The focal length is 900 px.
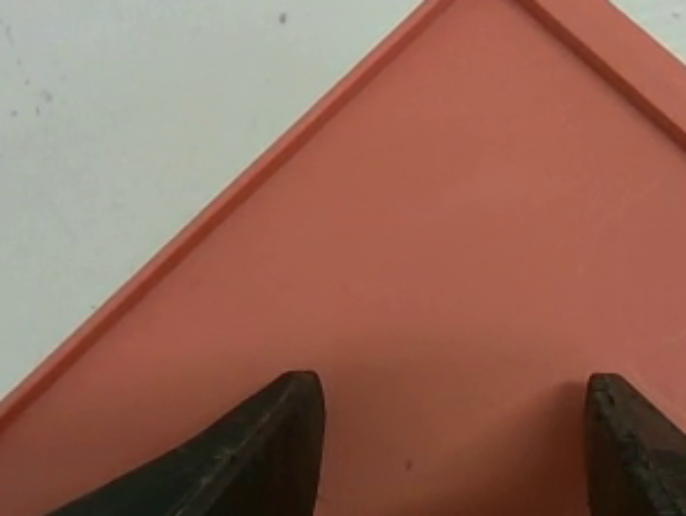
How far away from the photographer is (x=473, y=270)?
0.513 feet

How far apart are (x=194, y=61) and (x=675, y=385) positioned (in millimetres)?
225

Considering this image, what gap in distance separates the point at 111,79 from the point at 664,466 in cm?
27.2

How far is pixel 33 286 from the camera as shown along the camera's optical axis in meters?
0.32

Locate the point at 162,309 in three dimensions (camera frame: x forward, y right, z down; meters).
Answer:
(0.167, -0.032, 0.009)

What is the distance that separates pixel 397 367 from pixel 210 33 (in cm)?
19.9

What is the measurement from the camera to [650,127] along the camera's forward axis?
0.15 metres

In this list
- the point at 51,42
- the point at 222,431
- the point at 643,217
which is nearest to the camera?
the point at 222,431

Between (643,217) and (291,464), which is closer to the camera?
(291,464)

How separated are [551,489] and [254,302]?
0.06 meters

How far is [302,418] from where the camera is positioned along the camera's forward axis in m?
0.14

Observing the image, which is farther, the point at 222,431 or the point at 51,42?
the point at 51,42

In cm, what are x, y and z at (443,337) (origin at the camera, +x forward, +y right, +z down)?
(15.8, 1.8, 1.4)

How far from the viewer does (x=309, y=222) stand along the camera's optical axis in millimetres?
162

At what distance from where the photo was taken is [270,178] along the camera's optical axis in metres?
0.17

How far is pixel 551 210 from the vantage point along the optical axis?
6.10 inches

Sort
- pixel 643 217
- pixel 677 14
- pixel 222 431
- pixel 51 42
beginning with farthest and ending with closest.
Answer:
pixel 51 42
pixel 677 14
pixel 643 217
pixel 222 431

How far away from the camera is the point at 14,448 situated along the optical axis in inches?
6.61

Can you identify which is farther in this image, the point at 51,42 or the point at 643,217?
the point at 51,42

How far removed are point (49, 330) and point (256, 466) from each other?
218 millimetres

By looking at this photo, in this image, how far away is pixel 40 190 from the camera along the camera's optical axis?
0.32 m

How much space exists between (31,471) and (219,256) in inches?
1.96

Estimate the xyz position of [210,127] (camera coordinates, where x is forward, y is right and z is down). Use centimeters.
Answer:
(31.7, -4.4, -4.4)
